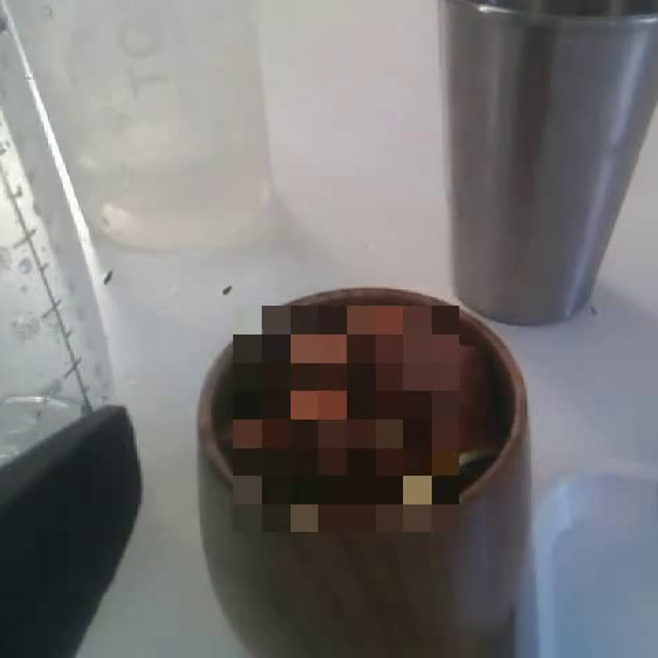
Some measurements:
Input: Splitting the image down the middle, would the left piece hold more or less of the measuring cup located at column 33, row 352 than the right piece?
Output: more
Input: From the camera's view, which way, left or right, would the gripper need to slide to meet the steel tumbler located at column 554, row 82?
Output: right
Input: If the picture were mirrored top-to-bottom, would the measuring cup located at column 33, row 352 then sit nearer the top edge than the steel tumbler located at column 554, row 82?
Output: yes
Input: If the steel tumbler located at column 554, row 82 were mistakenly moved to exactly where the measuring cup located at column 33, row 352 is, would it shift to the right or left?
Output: left
